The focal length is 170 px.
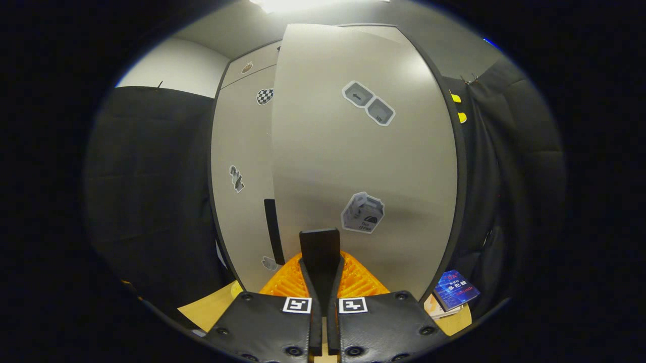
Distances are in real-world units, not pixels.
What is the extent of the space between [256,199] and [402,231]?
0.27 m

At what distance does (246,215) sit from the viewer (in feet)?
1.04

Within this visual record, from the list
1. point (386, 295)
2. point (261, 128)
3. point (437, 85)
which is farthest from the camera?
point (261, 128)

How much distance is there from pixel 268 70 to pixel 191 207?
1.00 m

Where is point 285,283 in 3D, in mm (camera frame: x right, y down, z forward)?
(-27, 78, 92)

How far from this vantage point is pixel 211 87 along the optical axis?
4.562 feet

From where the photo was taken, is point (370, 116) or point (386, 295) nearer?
point (386, 295)

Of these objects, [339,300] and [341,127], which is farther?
[341,127]

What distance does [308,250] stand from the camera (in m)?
0.13

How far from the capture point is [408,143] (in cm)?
19.1

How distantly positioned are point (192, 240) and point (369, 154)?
46.51 inches

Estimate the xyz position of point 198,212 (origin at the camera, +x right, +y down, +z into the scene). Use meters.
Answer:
(-0.812, 0.200, 0.797)

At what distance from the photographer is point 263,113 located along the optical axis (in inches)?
11.04

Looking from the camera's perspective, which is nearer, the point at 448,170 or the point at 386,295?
the point at 386,295

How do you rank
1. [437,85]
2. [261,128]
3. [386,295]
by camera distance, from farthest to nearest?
[261,128] > [437,85] > [386,295]

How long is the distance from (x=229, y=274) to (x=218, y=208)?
3.102ft

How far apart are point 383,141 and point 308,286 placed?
0.658 ft

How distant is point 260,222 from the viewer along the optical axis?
0.30 m

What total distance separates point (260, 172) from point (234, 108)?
0.684 feet

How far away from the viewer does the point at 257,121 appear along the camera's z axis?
0.939 feet

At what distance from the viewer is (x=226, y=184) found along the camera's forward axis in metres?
0.33

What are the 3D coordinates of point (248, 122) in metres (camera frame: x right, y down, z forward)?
(-0.162, -0.151, 0.294)

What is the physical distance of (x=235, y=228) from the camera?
33.5cm
